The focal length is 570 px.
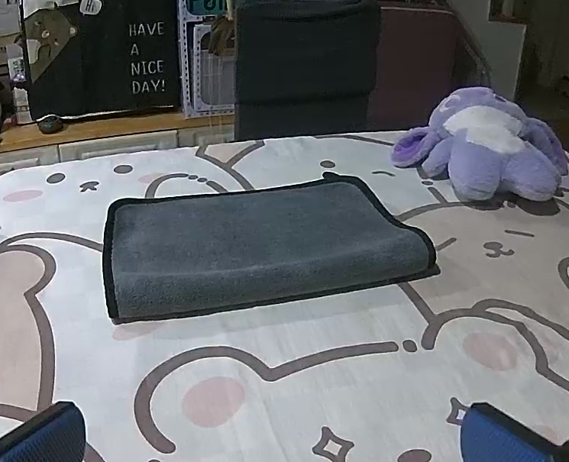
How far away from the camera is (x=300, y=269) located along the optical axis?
492mm

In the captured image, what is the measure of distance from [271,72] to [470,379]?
1071mm

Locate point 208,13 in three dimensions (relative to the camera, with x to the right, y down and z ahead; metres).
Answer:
(-0.283, -0.835, 2.061)

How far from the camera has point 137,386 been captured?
39.7 cm

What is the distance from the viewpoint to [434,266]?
54.7 cm

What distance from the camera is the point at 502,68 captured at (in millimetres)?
2510

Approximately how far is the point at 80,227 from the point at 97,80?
5.702 ft

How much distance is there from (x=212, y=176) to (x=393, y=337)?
331 mm

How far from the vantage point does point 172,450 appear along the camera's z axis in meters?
0.351

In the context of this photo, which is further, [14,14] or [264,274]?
[14,14]

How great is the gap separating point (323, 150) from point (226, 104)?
1.573 m

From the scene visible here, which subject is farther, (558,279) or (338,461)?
(558,279)

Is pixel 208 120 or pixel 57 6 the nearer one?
pixel 57 6

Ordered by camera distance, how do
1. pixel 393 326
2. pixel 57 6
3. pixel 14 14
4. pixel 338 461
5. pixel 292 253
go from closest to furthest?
pixel 338 461
pixel 393 326
pixel 292 253
pixel 57 6
pixel 14 14

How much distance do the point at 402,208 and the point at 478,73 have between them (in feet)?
7.015

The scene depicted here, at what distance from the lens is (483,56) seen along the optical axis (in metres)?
2.450

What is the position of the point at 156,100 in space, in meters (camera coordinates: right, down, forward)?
(-0.513, -0.535, 2.241)

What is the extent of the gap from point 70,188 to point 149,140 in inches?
63.44

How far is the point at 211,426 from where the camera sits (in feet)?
1.213

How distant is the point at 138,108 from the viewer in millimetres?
2236

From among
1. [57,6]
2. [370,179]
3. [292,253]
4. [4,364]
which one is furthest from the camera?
[57,6]

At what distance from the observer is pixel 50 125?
2.111m

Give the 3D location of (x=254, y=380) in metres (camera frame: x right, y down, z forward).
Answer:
(-0.022, 0.110, 0.409)
